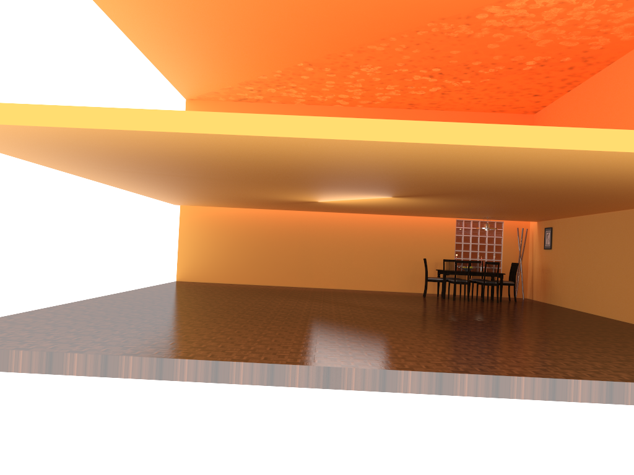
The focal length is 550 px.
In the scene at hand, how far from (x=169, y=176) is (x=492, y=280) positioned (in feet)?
22.3

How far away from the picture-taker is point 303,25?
8.14m

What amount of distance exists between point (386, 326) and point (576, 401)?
2.67 metres

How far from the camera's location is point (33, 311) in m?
6.37

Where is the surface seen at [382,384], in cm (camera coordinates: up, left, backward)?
(-110, -49, -410)

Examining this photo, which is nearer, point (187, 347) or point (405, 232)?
point (187, 347)

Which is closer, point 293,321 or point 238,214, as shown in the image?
point 293,321

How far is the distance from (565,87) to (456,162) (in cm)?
692

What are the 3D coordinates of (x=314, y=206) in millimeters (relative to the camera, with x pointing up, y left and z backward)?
(603, 43, -10795)

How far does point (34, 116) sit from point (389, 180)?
12.2 ft

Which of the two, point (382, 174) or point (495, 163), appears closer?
point (495, 163)

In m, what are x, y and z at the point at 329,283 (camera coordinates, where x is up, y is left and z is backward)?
(-1.05, -0.28, -12.51)

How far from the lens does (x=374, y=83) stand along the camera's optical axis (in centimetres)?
1077

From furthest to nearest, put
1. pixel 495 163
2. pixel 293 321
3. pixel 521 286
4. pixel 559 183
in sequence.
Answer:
pixel 521 286 → pixel 293 321 → pixel 559 183 → pixel 495 163

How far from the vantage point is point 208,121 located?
164 inches

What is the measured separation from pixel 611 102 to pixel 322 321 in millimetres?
6266

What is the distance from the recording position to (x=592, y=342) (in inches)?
236

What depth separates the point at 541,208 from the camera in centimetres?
882

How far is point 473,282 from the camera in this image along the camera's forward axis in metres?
11.6

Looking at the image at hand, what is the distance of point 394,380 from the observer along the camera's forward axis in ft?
13.5

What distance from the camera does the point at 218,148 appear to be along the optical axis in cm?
480

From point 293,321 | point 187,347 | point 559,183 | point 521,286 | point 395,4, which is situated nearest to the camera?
point 187,347

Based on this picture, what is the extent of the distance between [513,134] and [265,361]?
255 centimetres
